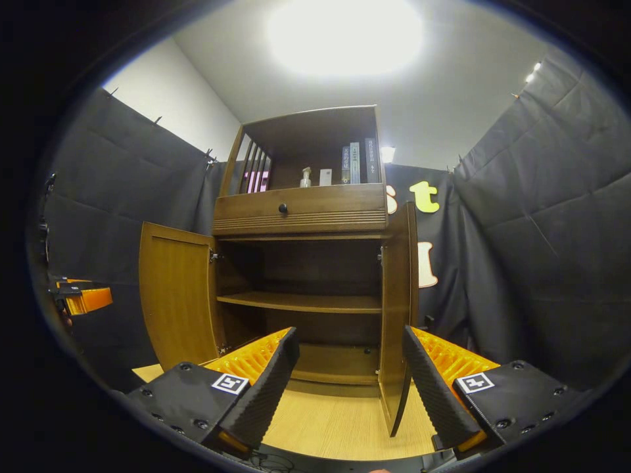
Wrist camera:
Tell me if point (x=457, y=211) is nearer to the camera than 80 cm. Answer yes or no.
No
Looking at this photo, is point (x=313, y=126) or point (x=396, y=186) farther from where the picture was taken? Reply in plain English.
Point (x=396, y=186) sits farther back.
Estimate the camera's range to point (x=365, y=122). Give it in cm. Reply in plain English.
It's about 72.3 cm away.
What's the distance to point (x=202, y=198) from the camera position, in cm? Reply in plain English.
129.9 cm from the camera.
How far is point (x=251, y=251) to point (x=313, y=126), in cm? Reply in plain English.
65.0 cm
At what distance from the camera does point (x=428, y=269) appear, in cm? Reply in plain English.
I'd estimate 116.4 cm.
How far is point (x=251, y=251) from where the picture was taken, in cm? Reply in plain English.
I'd estimate 85.0 cm.
